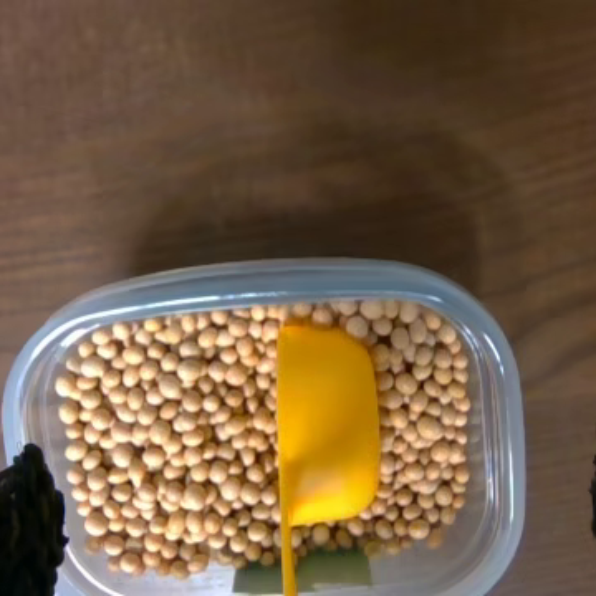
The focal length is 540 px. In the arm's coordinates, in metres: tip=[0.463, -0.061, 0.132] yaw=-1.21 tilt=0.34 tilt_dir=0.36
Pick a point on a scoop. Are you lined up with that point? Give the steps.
Scoop: at (326, 388)
Going straight down, the gripper lands at: (310, 389)
Error right in the image ≈ 0.005 m
Error up in the image ≈ 0.000 m
Image right, in the arm's axes = (cos(yaw), sin(yaw)) = (cos(-1.21), sin(-1.21)) = (0.353, -0.936)
Image up, in the arm's axes = (-sin(yaw), cos(yaw)) = (0.936, 0.353)
Move = error right × image right + error up × image up = 0.005 × (0.353, -0.936) + 0.000 × (0.936, 0.353) = (0.002, -0.005) m
Target = tip + move = (0.463, -0.061) + (0.002, -0.005) = (0.465, -0.066) m
Length of the move = √(0.002² + (-0.005)²) = 0.005 m
Lined up (within 0.02 m)? 0.005 < 0.02, so yes
